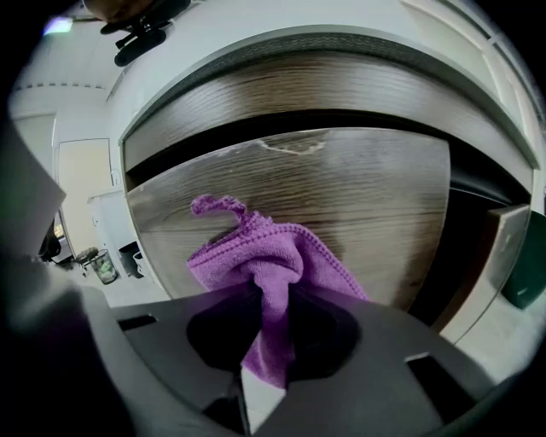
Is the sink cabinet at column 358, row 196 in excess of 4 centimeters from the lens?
yes
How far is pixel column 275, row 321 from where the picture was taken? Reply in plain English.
The depth is 8.5 centimeters.
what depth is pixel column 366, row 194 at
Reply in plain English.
It's 8.0 centimeters away.
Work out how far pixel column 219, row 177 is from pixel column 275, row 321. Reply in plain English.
Close to 12.1 centimeters.
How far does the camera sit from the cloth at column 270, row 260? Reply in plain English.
I'd say 9.1 centimeters.
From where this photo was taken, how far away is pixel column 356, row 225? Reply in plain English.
8.8 centimeters, roughly.
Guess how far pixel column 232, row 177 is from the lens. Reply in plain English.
The camera is 9.2 centimeters from pixel column 232, row 177.
